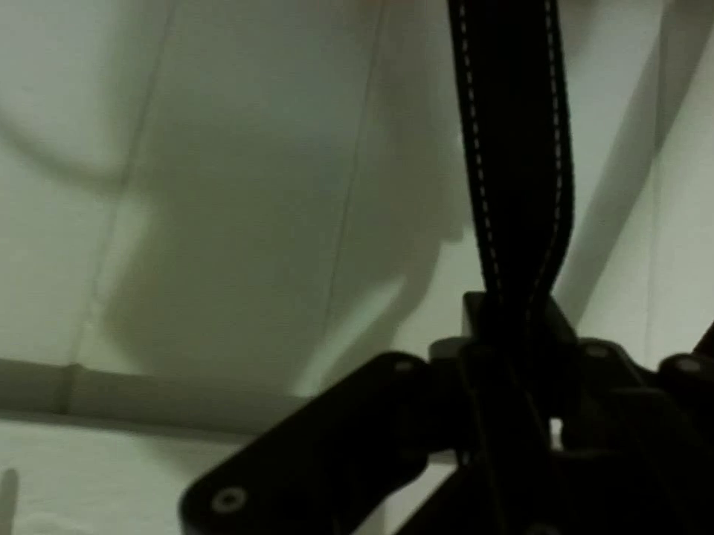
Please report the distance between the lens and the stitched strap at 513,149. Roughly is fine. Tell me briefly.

The depth is 5 inches.

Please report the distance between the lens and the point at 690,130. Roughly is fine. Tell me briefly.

The depth is 12 inches.

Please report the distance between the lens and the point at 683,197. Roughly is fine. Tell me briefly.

The depth is 12 inches.

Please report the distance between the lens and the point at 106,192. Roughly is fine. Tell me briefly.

The depth is 8 inches.

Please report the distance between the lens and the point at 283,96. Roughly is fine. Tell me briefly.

The depth is 9 inches.

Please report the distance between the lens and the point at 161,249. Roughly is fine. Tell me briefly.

The depth is 8 inches.

